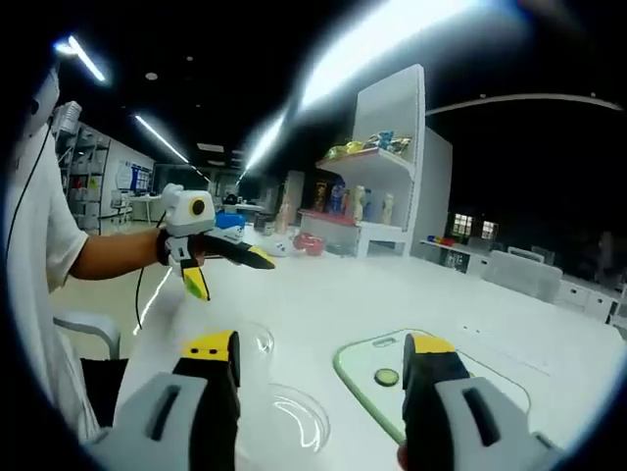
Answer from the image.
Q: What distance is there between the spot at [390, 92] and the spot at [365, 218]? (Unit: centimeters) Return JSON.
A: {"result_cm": 97.0}
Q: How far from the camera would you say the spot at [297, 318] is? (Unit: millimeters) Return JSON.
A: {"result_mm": 352}
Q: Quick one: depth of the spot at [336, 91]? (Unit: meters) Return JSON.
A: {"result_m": 2.710}
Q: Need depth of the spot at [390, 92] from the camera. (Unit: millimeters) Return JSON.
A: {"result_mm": 1198}
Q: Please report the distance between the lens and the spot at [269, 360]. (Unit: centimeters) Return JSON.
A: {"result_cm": 22.8}
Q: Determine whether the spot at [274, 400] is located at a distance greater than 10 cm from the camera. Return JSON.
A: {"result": true}
